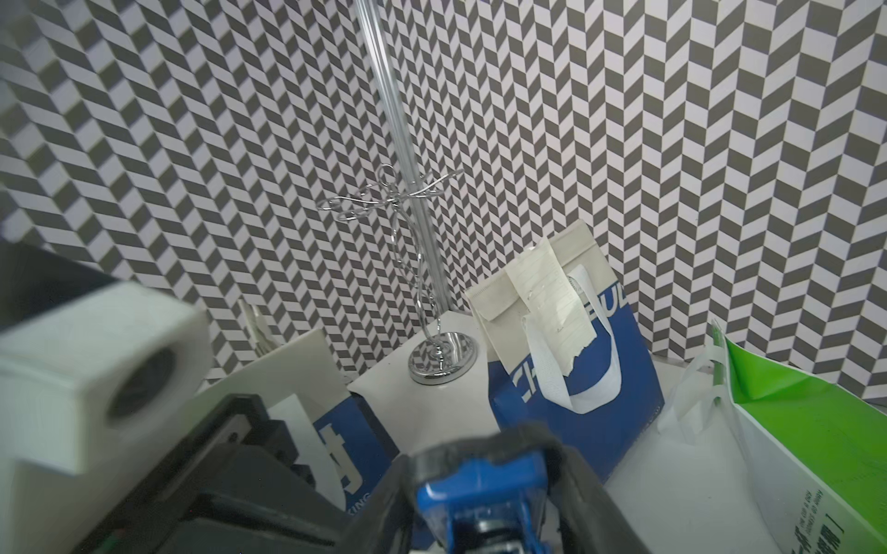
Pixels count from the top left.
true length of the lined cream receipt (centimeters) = 12.3
